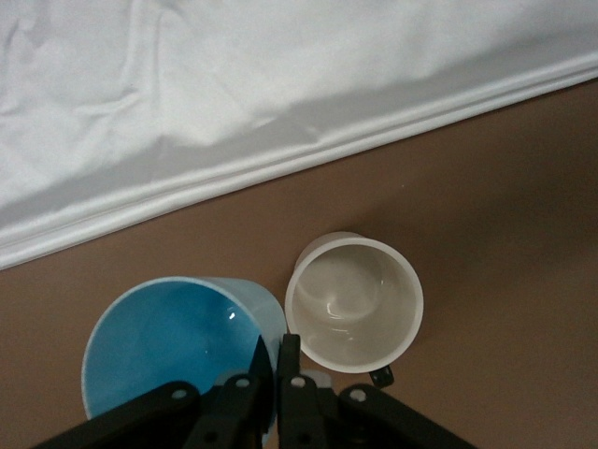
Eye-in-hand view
the point at <235, 212> vs the blue cup at <173, 346>, which is further away
[a] the point at <235, 212>
[b] the blue cup at <173, 346>
Answer:
[a]
between the point at <82, 387> and the point at <49, 192> which is further from camera
[a] the point at <82, 387>
[b] the point at <49, 192>
Answer:
[b]
Does the white mug at <355, 303> lie beyond 57 cm of the camera?
[a] No
[b] Yes
Answer:
[a]
What's the 3D distance the blue cup at <173, 346> to the white mug at <355, 303>?
[a] 10.6 cm
[b] 17.6 cm
Answer:
[b]
For this image, determine the depth of the point at <420, 82>.
[a] 30.7 cm
[b] 21.1 cm
Answer:
[a]
Estimate, in the real 3D scene, the distance from the point at <139, 116> to the point at <82, 387>.
[a] 45.1 cm
[b] 12.9 cm
[c] 24.1 cm
Answer:
[c]
